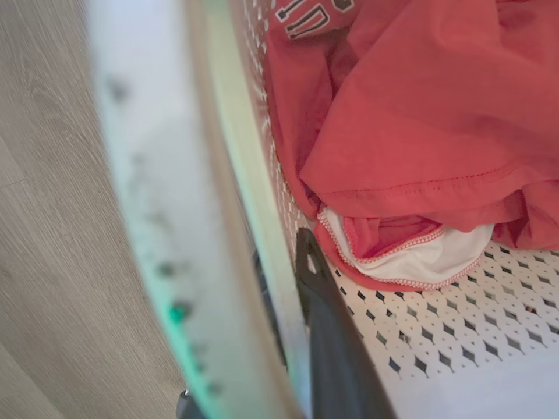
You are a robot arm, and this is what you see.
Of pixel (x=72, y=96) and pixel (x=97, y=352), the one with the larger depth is pixel (x=97, y=352).
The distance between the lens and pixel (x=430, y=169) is one hundred thirty-three millimetres.
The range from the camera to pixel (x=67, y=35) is three hundred seven millimetres.
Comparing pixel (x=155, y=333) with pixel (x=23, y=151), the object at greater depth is pixel (x=155, y=333).
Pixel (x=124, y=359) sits four hundred seventy millimetres from the camera.
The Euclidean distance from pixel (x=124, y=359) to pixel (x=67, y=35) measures four hundred sixty-one millimetres.
